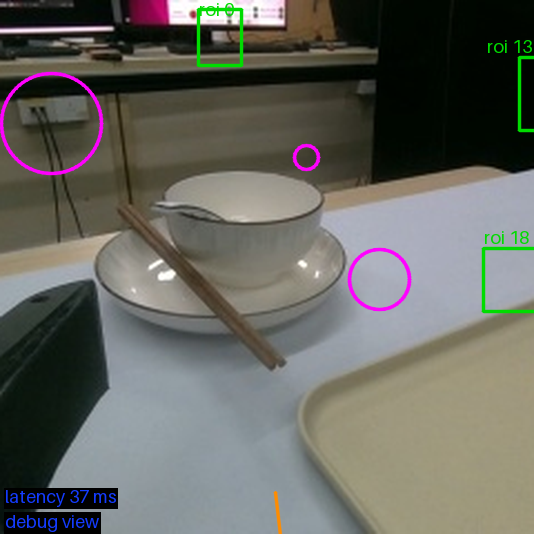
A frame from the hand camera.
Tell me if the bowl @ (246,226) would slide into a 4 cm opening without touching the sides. no
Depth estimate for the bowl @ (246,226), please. 30.4 cm
